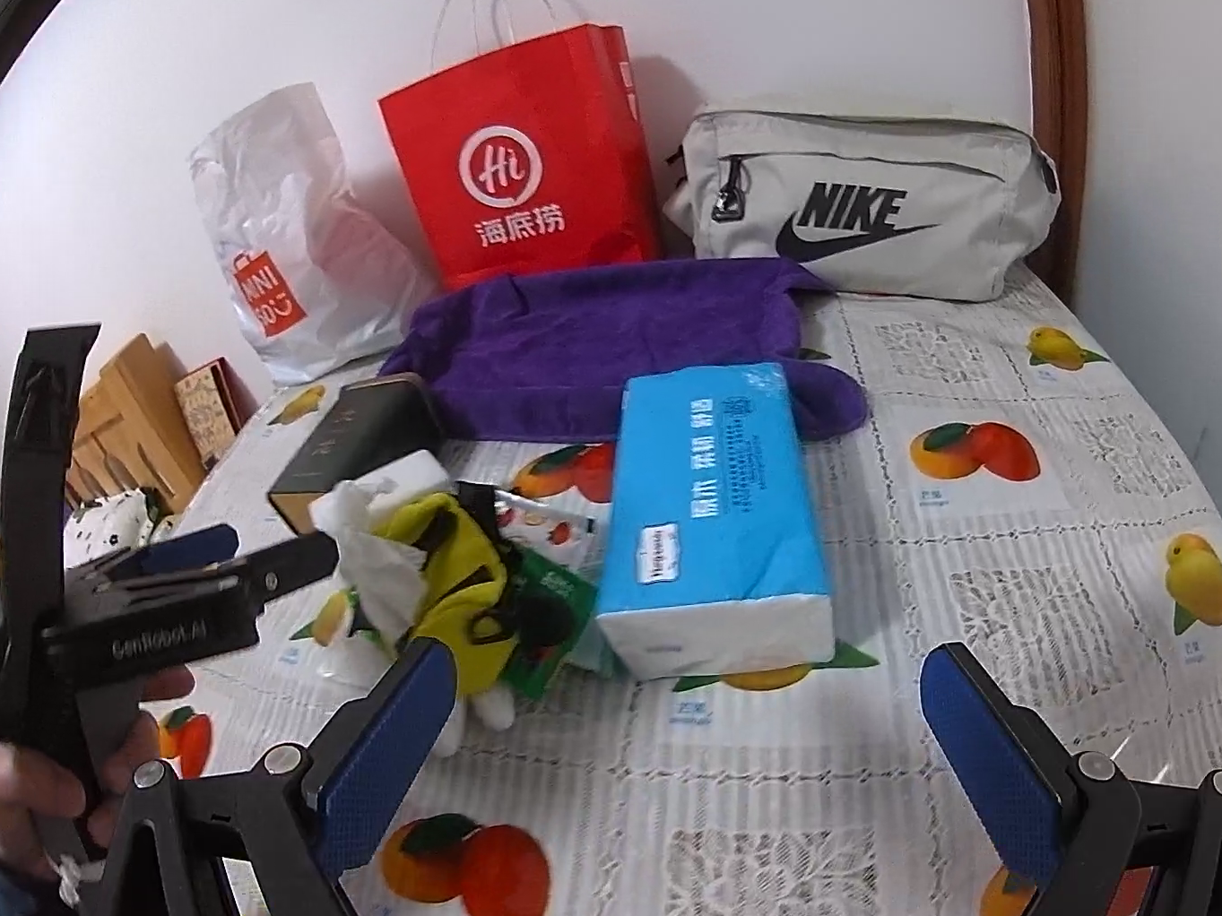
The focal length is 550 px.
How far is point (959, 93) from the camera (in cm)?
46.0
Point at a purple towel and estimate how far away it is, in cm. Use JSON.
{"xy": [605, 343], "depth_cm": 44.8}
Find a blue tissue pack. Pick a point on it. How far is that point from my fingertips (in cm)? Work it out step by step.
Where the fingertips would meet: at (691, 639), depth ~ 12.9 cm
Blue tissue pack: at (722, 514), depth ~ 21.8 cm
Ahead = object depth - fingertip depth = 21.8 - 12.9 = 8.9 cm
Right of the fingertips ~ 1.3 cm
Down from the fingertips ~ -2.6 cm
Total distance = sqrt(ahead**2 + right**2 + down**2) = sqrt(8.9**2 + 1.3**2 + (-2.6)**2) = 9.4 cm
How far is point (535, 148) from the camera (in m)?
0.423
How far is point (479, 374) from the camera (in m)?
0.445
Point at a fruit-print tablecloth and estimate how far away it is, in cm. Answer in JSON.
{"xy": [991, 505], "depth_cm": 27.1}
